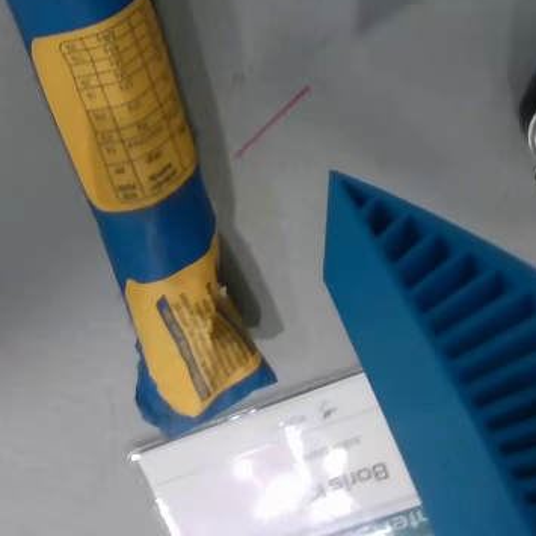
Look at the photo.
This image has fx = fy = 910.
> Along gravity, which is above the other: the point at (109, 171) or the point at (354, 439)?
The point at (109, 171)
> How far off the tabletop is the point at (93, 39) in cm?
3.2 centimeters
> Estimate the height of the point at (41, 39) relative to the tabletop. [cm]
2.5 centimeters
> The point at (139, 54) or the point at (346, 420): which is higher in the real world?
The point at (139, 54)
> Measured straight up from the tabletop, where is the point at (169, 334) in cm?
3.1 centimeters
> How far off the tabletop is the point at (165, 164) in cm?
3.1 centimeters
